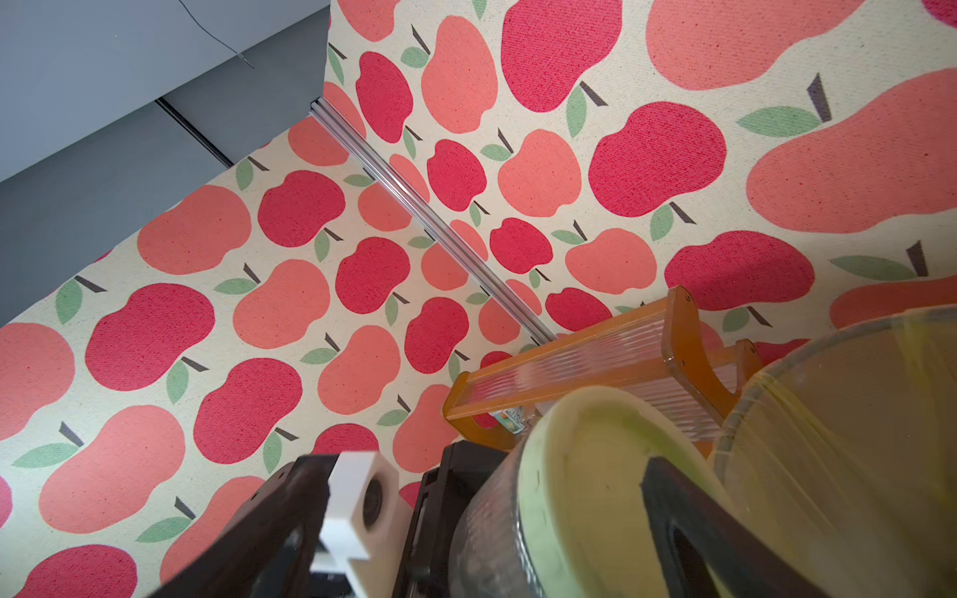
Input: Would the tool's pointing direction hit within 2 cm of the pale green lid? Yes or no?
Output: no
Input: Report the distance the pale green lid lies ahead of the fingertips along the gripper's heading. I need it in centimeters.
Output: 2.4
